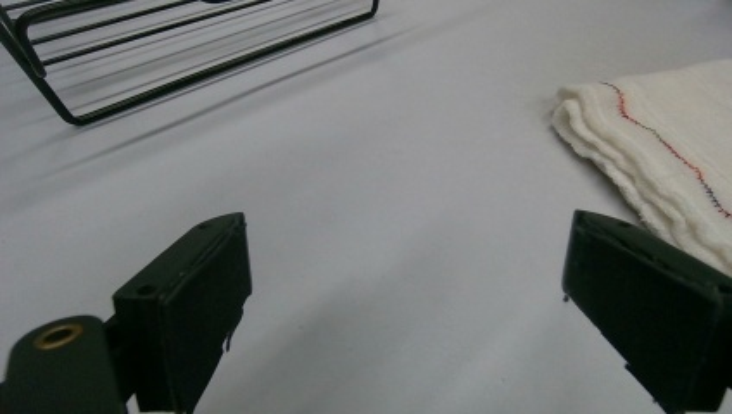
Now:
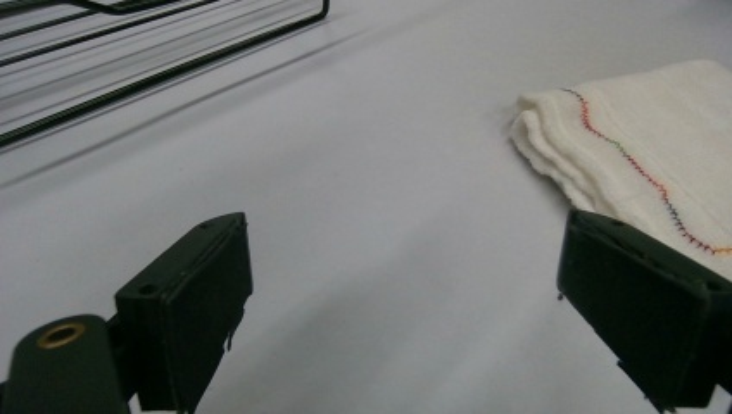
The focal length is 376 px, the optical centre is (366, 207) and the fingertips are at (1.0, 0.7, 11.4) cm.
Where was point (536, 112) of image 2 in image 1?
[577, 101]
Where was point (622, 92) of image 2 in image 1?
[656, 86]
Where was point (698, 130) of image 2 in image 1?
[728, 120]
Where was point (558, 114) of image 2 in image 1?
[597, 104]
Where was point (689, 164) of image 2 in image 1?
[722, 150]
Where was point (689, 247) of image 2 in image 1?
[725, 222]
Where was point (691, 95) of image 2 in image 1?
[721, 90]
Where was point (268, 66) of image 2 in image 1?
[320, 59]
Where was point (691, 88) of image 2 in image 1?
[720, 84]
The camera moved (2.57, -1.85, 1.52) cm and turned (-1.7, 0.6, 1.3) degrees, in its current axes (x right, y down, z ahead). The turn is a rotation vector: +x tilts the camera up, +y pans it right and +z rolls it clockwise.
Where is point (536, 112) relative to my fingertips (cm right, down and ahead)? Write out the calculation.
Same point in image 1: (577, 101)
Lens distortion: small
Without the rotation = (577, 101) rotated by (1.7, -0.6, -1.3) degrees = (571, 85)
Parallax in x = 571 − 536 = 35 px
Pixels from centre = 571 − 366 = 205 px
Depth = (focal length × move right − pixels from centre × move ahead) ÷ parallax = (376 × 2.57 − 205 × 1.52) ÷ 35 = (966.32 − 311.6) ÷ 35 = 654.72 ÷ 35 = 18.7 cm
Right of the camera = (x − centre x) × depth ÷ focal length = (536 − 366) × 18.7 ÷ 376 = 8.5 cm
Down from the camera = (y − centre y) × depth ÷ focal length = (112 − 207) × 18.7 ÷ 376 = -4.7 cm
From the fingertips = (right, down, depth) − fingertips = (8.5, -4.7, 18.7) − (1.0, 0.7, 11.4) = (7.5, -5.4, 7.3) cm
Would closing now pinch that exact spot? no
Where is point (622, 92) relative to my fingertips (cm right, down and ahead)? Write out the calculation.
Same point in image 1: (656, 86)
Lens distortion: small
Without the rotation = (656, 86) rotated by (1.7, -0.6, -1.3) degrees = (650, 68)
Parallax in x = 650 − 622 = 28 px
Pixels from centre = 650 − 366 = 284 px
Depth = (focal length × move right − pixels from centre × move ahead) ÷ parallax = (376 × 2.57 − 284 × 1.52) ÷ 28 = (966.32 − 431.68) ÷ 28 = 534.64 ÷ 28 = 19.1 cm
Right of the camera = (x − centre x) × depth ÷ focal length = (622 − 366) × 19.1 ÷ 376 = 13.0 cm
Down from the camera = (y − centre y) × depth ÷ focal length = (92 − 207) × 19.1 ÷ 376 = -5.8 cm
From the fingertips = (right, down, depth) − fingertips = (13.0, -5.8, 19.1) − (1.0, 0.7, 11.4) = (12.0, -6.5, 7.7) cm
Would closing now pinch that exact spot? no
